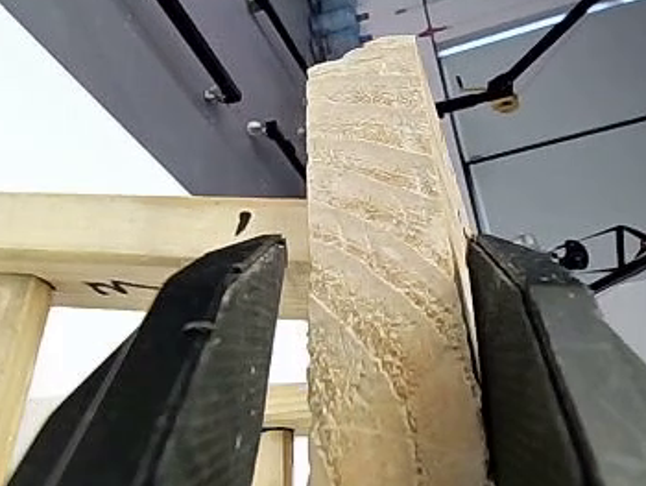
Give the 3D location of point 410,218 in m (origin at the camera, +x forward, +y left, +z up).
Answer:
(0.100, -0.016, 0.004)

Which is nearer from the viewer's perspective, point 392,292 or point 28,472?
point 28,472

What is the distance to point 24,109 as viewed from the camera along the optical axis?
1.150 ft

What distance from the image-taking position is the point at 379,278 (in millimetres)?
94

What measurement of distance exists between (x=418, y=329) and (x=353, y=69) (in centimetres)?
7.0

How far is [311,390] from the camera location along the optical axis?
0.088 metres

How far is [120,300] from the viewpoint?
154mm

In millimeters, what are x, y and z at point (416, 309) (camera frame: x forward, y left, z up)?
(89, -15, -11)

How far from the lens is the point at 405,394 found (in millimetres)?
82

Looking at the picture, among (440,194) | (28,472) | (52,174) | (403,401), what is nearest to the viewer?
(28,472)

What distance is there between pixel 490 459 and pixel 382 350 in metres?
0.021

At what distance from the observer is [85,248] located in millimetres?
136

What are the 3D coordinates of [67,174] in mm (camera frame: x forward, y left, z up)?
(373, 159, 44)

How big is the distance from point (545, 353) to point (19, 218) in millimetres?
129

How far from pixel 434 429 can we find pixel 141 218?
0.295 ft

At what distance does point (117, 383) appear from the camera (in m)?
0.065

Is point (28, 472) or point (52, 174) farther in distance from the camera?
point (52, 174)

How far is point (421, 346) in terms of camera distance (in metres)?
0.086

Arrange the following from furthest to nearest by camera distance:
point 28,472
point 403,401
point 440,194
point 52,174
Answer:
point 52,174, point 440,194, point 403,401, point 28,472

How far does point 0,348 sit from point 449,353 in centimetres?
10.8

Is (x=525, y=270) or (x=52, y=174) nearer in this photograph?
(x=525, y=270)

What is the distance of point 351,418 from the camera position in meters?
0.083
